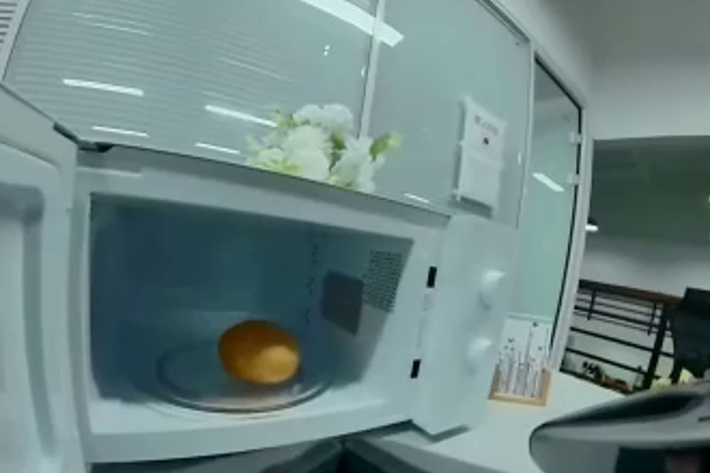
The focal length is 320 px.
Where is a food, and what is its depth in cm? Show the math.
Position in the image: (261, 355)
Endpoints: (220, 353), (300, 353)
Size in the image = 300 - 220 = 80 px
Physical size ~ 8.2 cm
Distance = focal length * physical size / size in the image = 320 * 8.2 / 80 = 32.8 cm
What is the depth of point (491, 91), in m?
1.366
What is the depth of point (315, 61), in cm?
91.6
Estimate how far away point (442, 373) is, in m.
0.339
